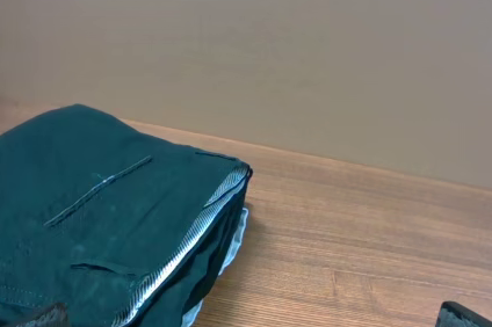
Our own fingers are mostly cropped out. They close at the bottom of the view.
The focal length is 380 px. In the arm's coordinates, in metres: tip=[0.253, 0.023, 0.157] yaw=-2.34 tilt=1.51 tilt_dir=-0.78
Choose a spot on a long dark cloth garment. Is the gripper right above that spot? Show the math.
Long dark cloth garment: at (78, 215)
Where the gripper would land: below the picture
Error right in the picture ≈ -0.115 m
Error up in the picture ≈ 0.167 m
Picture right, in the arm's axes = (cos(yaw), sin(yaw)) = (cos(-2.34), sin(-2.34)) = (-0.696, -0.718)
Picture up, in the arm's axes = (-sin(yaw), cos(yaw)) = (0.718, -0.696)
Move = error right * picture right + error up * picture up = -0.115 * (-0.696, -0.718) + 0.167 * (0.718, -0.696) = (0.200, -0.034) m
Goal = tip + move = (0.253, 0.023) + (0.200, -0.034) = (0.453, -0.011) m
Length of the move = sqrt(0.200^2 + (-0.034)^2) = 0.203 m
Lined up (within 0.02 m)? 0.203 >= 0.02, so no
